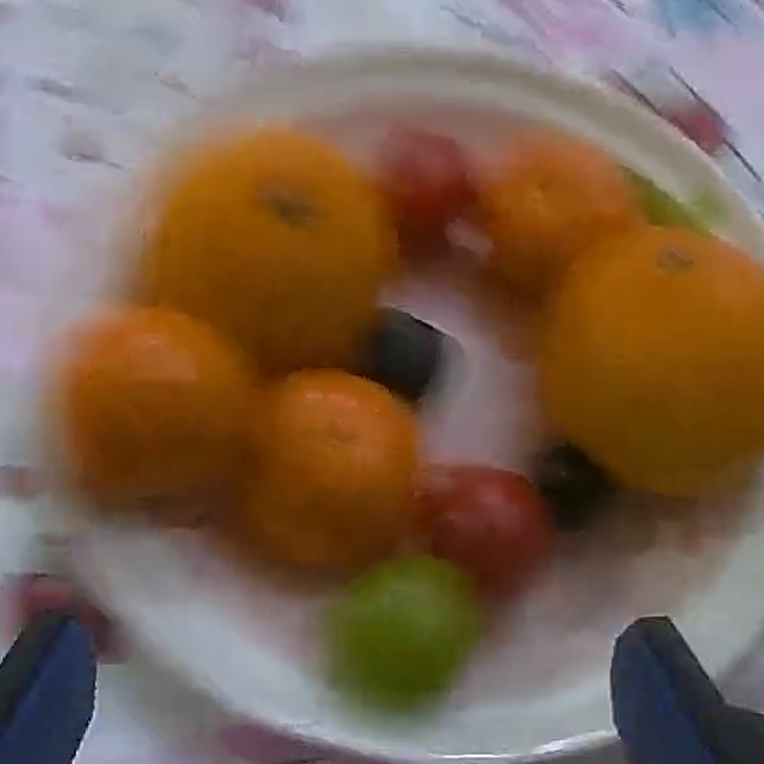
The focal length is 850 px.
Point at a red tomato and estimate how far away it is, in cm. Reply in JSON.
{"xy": [486, 519], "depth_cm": 18.1}
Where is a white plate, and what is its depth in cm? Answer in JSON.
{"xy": [233, 630], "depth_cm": 17.3}
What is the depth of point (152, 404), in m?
0.162
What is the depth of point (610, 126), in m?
0.233
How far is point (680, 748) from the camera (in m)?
0.086
